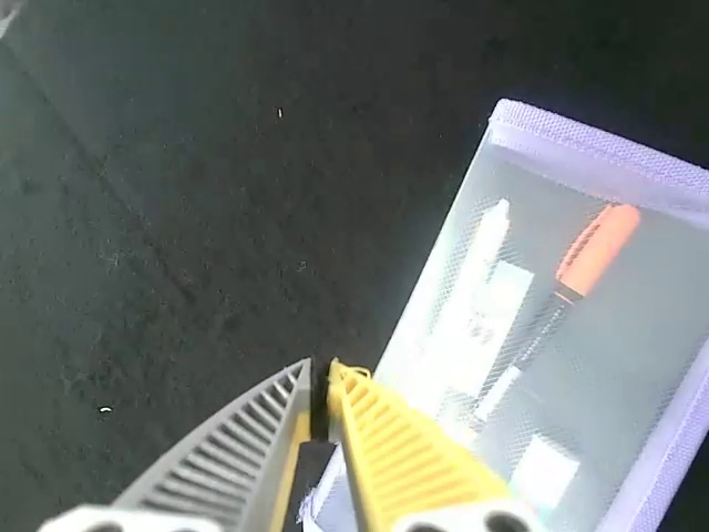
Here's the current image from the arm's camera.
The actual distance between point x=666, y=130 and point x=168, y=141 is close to 26 cm.
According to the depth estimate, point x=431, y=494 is 8 cm from the camera.
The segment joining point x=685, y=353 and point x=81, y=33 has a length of 38 cm.
